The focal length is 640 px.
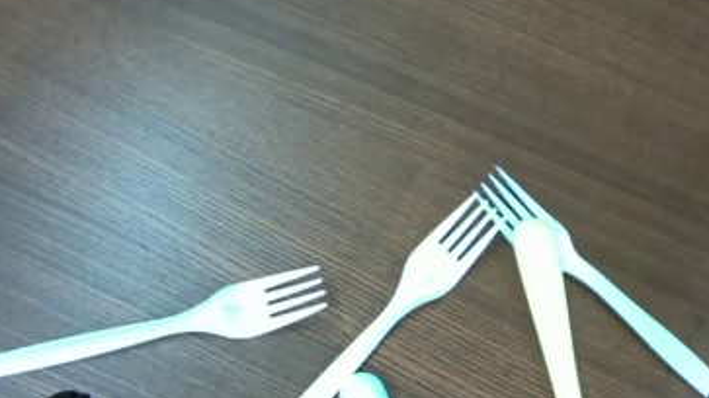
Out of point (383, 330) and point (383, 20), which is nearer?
point (383, 330)

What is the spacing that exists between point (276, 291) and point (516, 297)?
122 mm

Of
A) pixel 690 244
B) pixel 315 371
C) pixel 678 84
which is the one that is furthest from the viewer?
pixel 678 84

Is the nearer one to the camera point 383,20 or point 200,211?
point 200,211

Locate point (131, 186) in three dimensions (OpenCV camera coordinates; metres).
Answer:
(-0.113, -0.007, 0.334)

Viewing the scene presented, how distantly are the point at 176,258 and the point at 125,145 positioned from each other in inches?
2.65

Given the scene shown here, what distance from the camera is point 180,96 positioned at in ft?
1.143

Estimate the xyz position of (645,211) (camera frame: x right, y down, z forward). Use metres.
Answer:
(0.160, 0.007, 0.335)

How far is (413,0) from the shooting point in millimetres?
369

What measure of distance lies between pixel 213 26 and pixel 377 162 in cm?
12.1

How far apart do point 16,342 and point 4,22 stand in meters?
0.174

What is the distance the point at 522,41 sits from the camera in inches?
14.30

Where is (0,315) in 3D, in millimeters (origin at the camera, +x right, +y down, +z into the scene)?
(-168, 55, 314)

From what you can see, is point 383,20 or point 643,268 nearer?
point 643,268

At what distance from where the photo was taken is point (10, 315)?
0.314 m

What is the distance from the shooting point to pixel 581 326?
0.317m

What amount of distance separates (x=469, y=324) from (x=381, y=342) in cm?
4.5

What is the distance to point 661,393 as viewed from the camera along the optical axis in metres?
0.308

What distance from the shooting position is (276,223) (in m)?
0.330

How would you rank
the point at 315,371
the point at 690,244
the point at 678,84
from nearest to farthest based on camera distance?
the point at 315,371, the point at 690,244, the point at 678,84

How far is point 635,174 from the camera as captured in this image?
13.43 inches

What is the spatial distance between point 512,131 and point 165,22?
203mm

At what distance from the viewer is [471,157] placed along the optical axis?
0.342 meters
